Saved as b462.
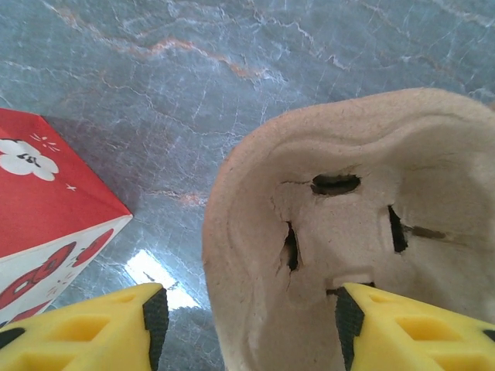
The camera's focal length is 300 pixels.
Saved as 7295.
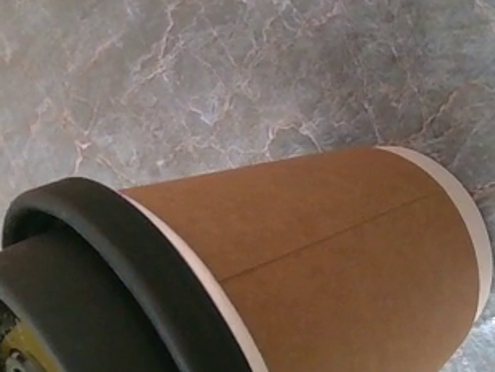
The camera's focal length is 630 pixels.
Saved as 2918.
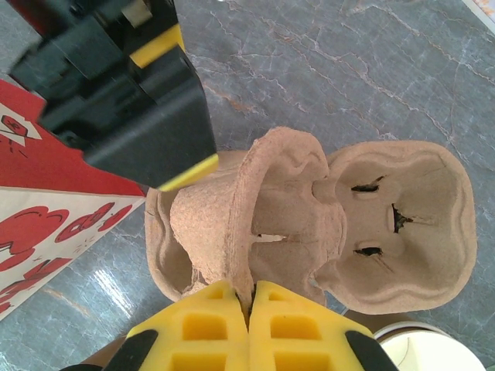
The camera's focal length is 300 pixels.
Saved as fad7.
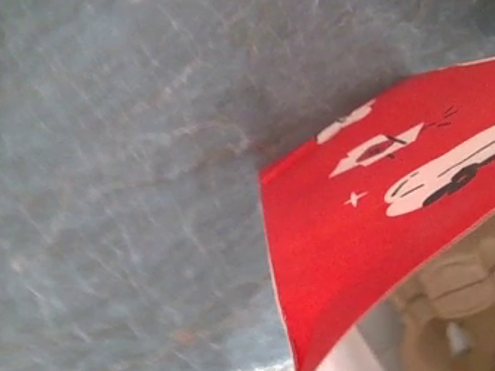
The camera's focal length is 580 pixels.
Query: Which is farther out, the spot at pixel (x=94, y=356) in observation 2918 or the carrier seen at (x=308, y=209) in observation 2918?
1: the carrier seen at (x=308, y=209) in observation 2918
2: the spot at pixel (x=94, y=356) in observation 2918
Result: 2: the spot at pixel (x=94, y=356) in observation 2918
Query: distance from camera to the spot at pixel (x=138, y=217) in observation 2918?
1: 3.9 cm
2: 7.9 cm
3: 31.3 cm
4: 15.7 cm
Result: 3: 31.3 cm
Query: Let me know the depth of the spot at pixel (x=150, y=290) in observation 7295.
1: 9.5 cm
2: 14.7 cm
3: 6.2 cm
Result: 1: 9.5 cm
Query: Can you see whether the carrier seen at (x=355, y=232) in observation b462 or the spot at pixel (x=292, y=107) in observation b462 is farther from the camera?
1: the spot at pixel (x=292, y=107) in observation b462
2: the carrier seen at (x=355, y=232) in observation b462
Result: 1: the spot at pixel (x=292, y=107) in observation b462
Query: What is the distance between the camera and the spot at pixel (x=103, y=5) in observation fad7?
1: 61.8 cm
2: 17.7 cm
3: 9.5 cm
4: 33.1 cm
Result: 4: 33.1 cm
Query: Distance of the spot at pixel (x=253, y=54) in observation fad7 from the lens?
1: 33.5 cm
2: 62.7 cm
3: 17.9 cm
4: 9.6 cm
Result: 1: 33.5 cm
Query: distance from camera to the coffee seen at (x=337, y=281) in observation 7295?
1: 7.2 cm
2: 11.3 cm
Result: 2: 11.3 cm
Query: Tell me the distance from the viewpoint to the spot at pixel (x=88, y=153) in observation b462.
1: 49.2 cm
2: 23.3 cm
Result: 2: 23.3 cm
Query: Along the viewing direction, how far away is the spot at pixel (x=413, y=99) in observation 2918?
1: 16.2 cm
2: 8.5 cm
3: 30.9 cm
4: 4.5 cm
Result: 3: 30.9 cm
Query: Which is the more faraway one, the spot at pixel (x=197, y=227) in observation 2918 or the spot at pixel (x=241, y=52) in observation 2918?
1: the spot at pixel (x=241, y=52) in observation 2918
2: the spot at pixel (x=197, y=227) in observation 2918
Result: 1: the spot at pixel (x=241, y=52) in observation 2918
